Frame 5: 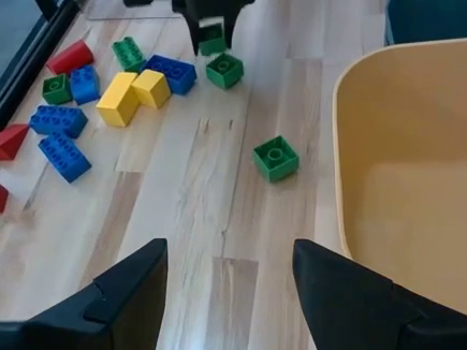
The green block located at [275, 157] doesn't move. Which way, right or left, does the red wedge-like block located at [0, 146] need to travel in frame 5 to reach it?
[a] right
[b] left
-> a
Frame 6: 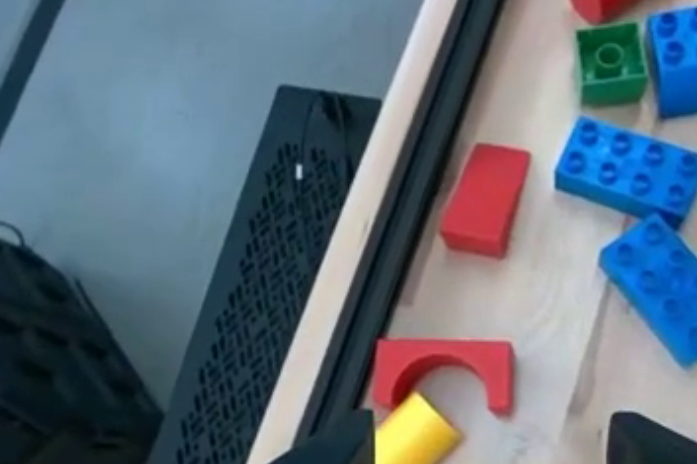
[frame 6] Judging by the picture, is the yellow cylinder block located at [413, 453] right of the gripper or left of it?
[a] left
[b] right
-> a
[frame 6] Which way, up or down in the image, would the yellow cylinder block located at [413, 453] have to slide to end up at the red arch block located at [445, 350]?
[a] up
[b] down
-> a
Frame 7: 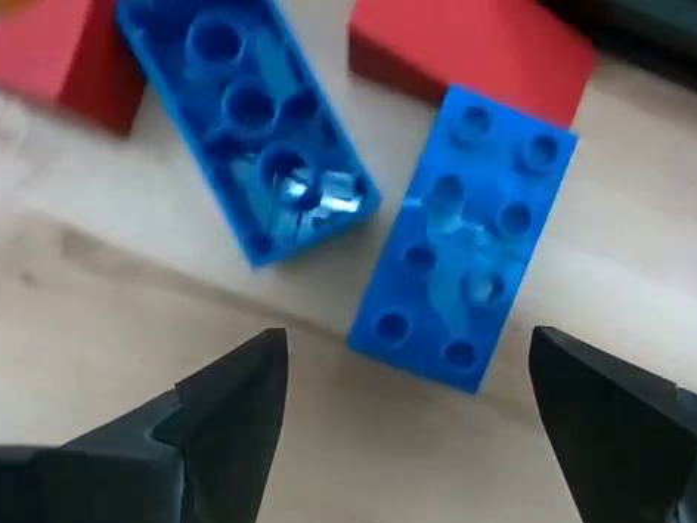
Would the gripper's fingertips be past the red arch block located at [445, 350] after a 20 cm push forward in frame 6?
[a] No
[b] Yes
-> b
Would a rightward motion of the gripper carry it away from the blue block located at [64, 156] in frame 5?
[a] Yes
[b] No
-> a
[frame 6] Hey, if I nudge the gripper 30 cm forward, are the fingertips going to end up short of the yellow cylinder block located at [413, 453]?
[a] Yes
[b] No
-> b
